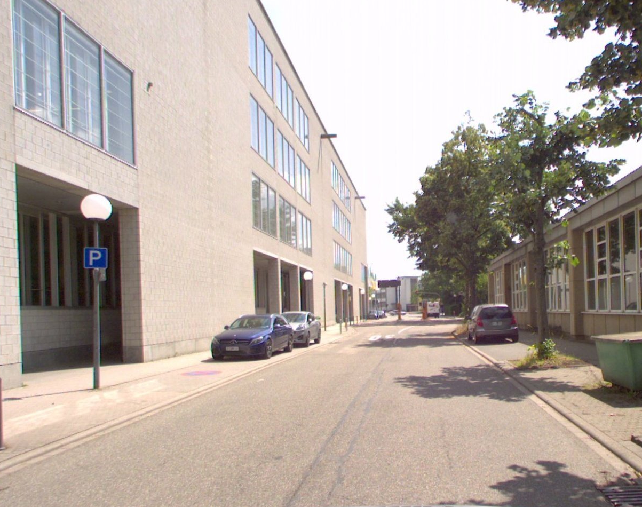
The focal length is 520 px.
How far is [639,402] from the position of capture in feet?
22.4

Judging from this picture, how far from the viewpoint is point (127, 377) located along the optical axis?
13.5m

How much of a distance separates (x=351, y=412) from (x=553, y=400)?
3.16 metres

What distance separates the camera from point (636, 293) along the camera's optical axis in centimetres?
1368

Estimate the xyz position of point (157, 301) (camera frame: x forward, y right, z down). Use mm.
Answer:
(17969, -5195, 1615)

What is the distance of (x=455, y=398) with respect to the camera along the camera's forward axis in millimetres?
8220

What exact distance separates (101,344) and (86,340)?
0.88 meters

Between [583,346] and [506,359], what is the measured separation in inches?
175

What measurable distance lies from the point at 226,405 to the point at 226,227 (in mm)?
16233

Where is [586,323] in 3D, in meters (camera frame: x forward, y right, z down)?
(17.94, 9.94, 2.53)

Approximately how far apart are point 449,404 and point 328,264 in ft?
143

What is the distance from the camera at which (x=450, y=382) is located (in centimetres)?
1000

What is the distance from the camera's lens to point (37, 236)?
17711 millimetres

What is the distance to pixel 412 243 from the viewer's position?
64681mm

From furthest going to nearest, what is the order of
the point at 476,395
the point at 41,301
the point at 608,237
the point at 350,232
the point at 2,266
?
the point at 350,232 > the point at 41,301 > the point at 608,237 > the point at 2,266 > the point at 476,395

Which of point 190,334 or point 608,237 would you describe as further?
point 190,334

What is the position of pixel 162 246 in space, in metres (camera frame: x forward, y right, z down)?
(18.62, -5.15, -0.16)

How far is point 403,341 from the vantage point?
2379cm

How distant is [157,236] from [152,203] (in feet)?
3.54

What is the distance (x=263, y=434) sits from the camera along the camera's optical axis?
6.62 m

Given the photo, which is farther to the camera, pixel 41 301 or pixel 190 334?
pixel 190 334

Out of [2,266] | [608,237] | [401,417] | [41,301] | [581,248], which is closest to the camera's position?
[401,417]

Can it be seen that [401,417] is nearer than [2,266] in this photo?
Yes
